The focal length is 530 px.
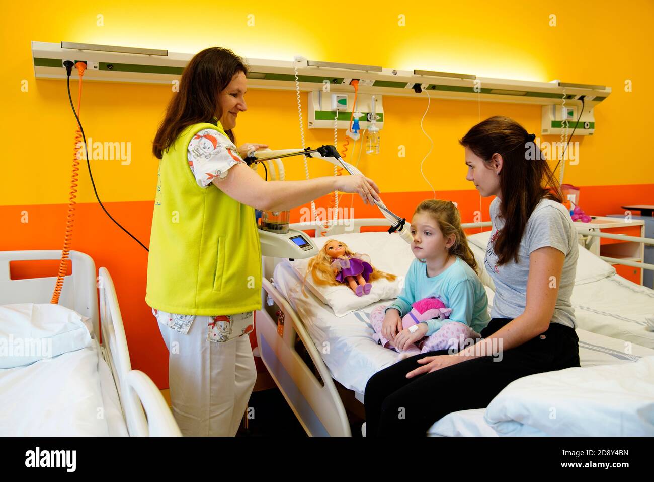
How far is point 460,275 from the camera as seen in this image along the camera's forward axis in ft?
6.45

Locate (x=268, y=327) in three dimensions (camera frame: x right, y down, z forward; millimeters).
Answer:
(-292, 429, 2633)

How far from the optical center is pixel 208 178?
158cm

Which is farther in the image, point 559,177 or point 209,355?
point 559,177

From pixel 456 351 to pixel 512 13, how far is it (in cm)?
276

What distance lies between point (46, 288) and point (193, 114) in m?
1.30

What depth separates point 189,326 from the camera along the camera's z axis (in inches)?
67.2

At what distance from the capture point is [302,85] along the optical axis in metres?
2.92

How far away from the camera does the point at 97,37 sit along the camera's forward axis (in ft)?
8.16

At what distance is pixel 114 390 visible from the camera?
1.85m

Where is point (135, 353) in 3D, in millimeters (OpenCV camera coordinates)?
(-1000, 589, 2756)

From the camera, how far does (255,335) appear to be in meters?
3.08

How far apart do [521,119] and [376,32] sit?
128 cm

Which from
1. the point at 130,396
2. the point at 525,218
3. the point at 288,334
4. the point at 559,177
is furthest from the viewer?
the point at 559,177

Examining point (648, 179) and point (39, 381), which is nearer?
point (39, 381)

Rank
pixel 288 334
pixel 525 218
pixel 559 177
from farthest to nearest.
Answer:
pixel 559 177
pixel 288 334
pixel 525 218

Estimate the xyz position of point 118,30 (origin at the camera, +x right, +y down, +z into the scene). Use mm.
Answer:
(-1000, -1008, 2529)

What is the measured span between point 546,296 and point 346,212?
1.72 m

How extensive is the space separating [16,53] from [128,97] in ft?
1.62

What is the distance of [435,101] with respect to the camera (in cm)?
338

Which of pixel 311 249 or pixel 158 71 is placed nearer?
pixel 311 249

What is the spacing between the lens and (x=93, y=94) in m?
2.52

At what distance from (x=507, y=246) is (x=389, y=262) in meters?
1.10
